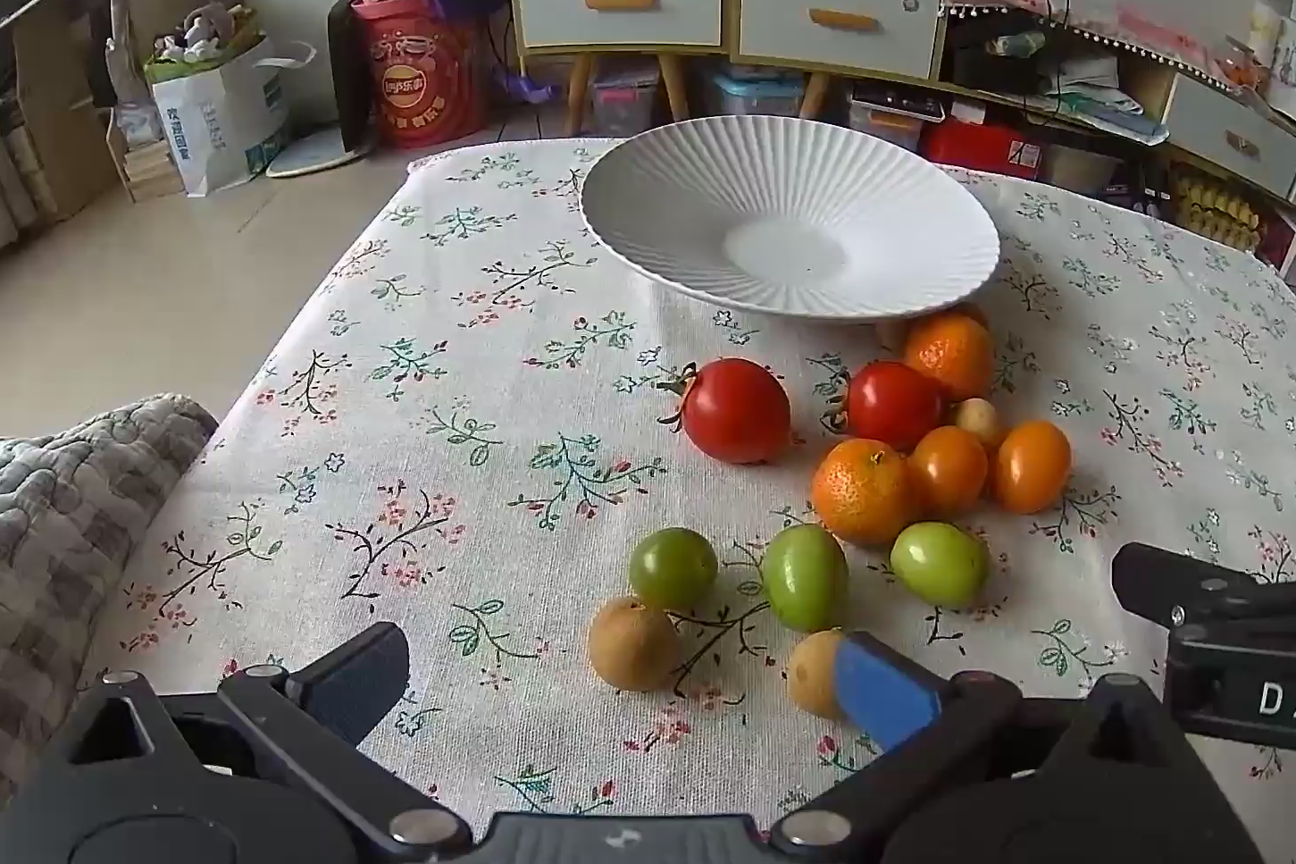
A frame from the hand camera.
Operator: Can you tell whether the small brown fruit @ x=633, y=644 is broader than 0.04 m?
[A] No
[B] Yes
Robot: [A] No
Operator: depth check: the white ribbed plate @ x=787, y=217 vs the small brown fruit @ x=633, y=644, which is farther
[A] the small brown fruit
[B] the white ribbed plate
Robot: [B] the white ribbed plate
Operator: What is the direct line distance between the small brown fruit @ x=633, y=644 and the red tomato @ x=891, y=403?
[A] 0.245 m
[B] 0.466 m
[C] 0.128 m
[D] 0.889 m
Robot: [C] 0.128 m
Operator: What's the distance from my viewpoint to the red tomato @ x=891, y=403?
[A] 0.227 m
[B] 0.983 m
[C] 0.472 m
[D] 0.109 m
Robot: [A] 0.227 m
